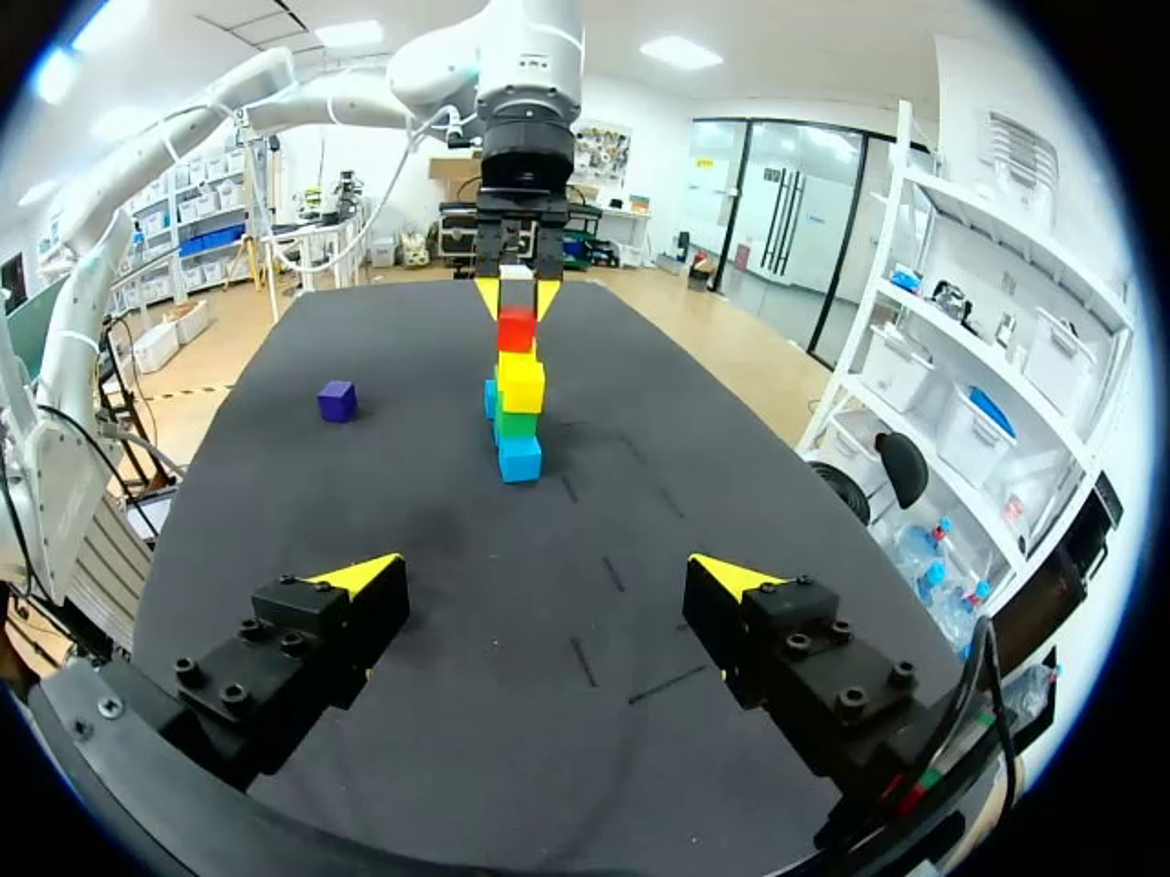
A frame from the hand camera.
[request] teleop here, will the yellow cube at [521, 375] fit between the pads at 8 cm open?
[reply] yes
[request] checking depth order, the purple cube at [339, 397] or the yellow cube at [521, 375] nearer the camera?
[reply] yellow cube
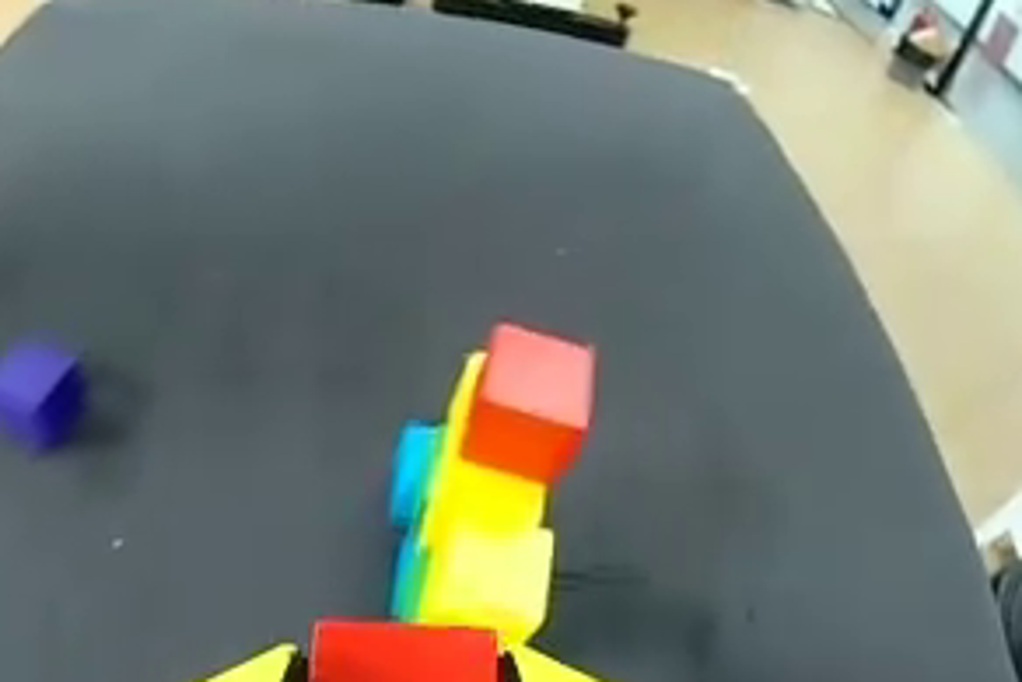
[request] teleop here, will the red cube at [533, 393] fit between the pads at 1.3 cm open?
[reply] no
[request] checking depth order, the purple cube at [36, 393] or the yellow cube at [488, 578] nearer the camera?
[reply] yellow cube
